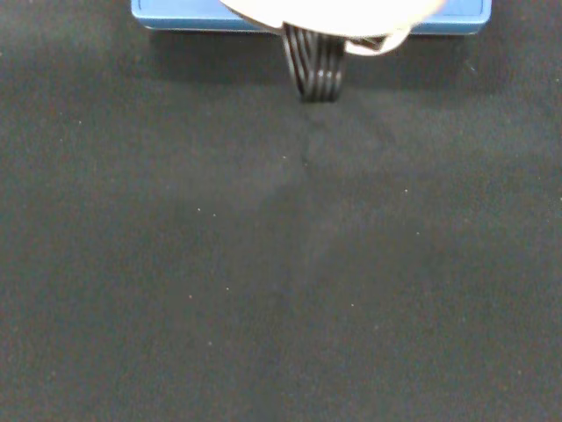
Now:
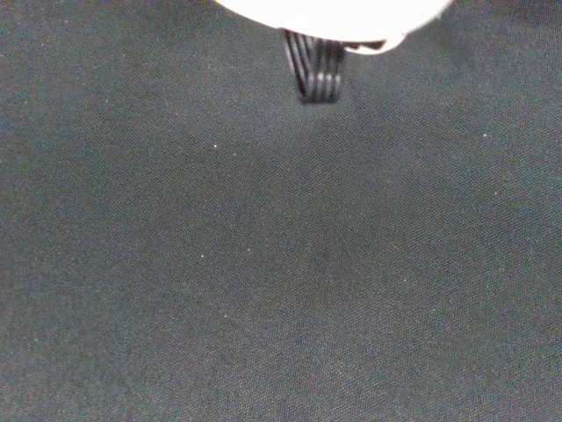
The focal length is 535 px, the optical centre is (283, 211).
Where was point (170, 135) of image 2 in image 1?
[163, 203]
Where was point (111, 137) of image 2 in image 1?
[116, 207]
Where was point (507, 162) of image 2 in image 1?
[425, 210]
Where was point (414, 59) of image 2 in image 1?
[349, 138]
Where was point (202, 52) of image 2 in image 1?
[186, 140]
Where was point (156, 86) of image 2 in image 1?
[151, 167]
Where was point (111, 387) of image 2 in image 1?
[116, 408]
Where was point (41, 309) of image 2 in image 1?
[59, 348]
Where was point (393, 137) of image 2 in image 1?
[337, 196]
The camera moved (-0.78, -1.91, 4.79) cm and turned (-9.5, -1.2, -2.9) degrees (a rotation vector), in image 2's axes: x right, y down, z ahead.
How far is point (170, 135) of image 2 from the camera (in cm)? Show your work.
In image 1: (163, 203)
Lens distortion: small
Corrected for the turn = (163, 203) rotated by (9.5, 1.2, 2.9) degrees = (176, 108)
Shift in y = 108 - 135 = -27 px
Pixels from centre = 108 - 211 = -103 px
Depth = (focal length * move down - pixels from centre * move ahead) / shift = (535 * (-1.91) - (-103) * 4.79) / (-27) = (-1021.85 - (-493.37)) / (-27) = -528.48 / (-27) = 19.6 cm
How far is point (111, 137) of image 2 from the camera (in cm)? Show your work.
In image 1: (116, 207)
Lens distortion: small
Corrected for the turn = (116, 207) rotated by (9.5, 1.2, 2.9) degrees = (128, 109)
Shift in y = 109 - 137 = -28 px
Pixels from centre = 109 - 211 = -102 px
Depth = (focal length * move down - pixels from centre * move ahead) / shift = (535 * (-1.91) - (-102) * 4.79) / (-28) = (-1021.85 - (-488.58)) / (-28) = -533.27 / (-28) = 19.0 cm
